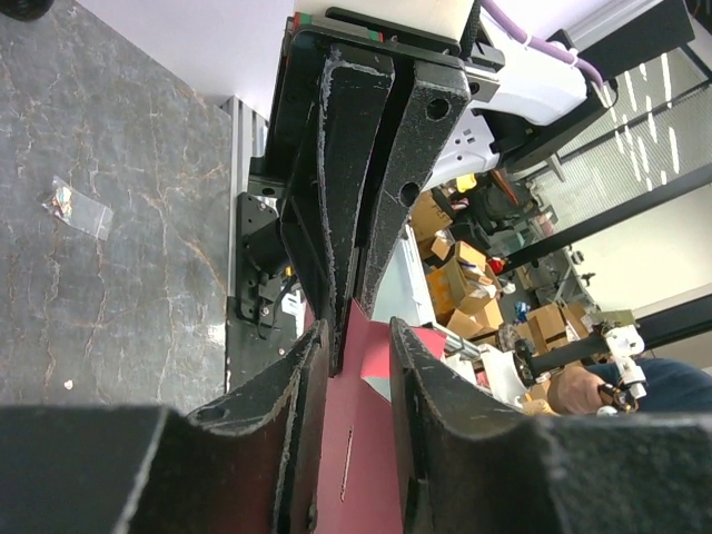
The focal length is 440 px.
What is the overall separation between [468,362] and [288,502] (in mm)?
1036

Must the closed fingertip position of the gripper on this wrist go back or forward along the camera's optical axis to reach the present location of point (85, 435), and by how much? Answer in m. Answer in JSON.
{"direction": "back", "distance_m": 0.117}

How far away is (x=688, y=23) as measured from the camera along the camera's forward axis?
780 millimetres

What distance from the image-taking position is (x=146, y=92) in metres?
0.55

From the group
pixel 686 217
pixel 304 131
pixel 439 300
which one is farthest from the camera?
pixel 686 217

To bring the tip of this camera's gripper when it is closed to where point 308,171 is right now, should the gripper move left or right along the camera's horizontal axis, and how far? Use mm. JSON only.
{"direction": "left", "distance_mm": 20}

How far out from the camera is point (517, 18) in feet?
2.21

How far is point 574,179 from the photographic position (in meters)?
4.16

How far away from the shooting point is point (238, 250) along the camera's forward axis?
56.4 cm

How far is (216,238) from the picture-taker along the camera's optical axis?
0.55m

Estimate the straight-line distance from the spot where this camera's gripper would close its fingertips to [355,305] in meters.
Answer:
0.02

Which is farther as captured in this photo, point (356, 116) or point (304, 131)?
point (304, 131)

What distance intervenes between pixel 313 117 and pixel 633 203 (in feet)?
14.50

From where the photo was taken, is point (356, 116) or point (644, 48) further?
point (644, 48)

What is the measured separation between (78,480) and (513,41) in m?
0.36

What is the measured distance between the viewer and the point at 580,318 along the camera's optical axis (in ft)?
11.28

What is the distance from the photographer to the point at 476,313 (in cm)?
272.5

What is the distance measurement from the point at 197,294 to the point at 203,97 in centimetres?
33.5

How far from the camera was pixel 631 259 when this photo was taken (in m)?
4.20

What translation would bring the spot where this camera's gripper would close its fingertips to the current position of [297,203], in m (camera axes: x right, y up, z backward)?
(-0.026, 0.048, -0.041)

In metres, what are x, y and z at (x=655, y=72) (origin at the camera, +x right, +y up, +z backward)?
(2.738, 1.825, -4.035)

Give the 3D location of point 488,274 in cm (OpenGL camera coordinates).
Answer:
(84.9, -4.2, -294.3)

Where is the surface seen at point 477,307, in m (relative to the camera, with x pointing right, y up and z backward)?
(0.708, -0.244, -2.691)

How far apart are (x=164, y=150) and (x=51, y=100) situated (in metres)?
0.12

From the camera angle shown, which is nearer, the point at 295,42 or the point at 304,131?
the point at 295,42

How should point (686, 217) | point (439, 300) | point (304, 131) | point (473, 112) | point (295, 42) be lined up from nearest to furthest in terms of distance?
point (295, 42), point (304, 131), point (473, 112), point (439, 300), point (686, 217)
